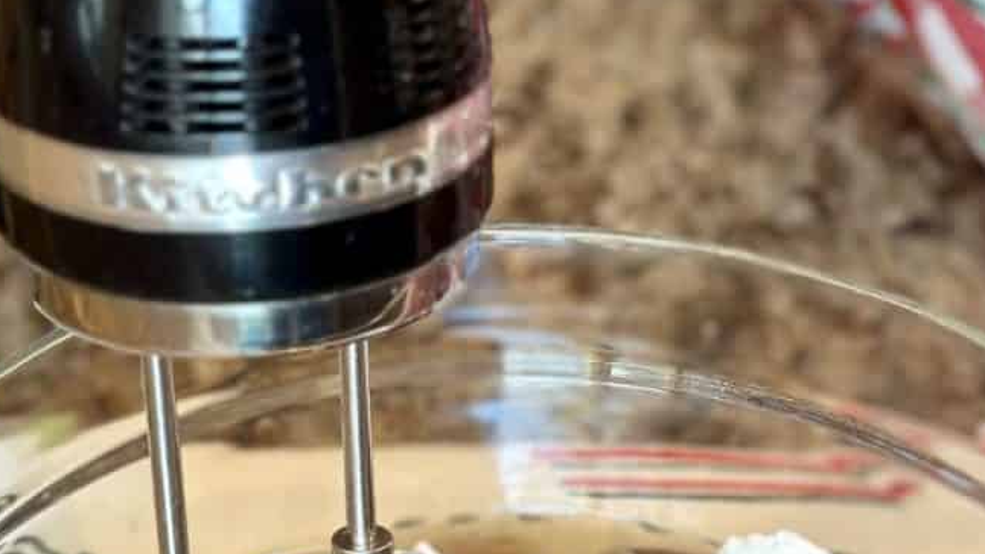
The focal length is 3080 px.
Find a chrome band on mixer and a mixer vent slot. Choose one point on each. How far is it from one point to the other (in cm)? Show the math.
Chrome band on mixer: at (248, 177), depth: about 52.1 cm
Mixer vent slot: at (213, 85), depth: about 51.6 cm
Difference in the image plane: about 1.6 cm
Depth difference = 52.1 - 51.6 = 0.5 cm
Distance = sqrt(difference in the image plane^2 + depth difference^2) = sqrt(1.6^2 + 0.5^2) = 1.7 cm
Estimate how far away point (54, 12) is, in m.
0.518
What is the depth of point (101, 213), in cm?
52.8
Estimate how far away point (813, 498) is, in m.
0.835
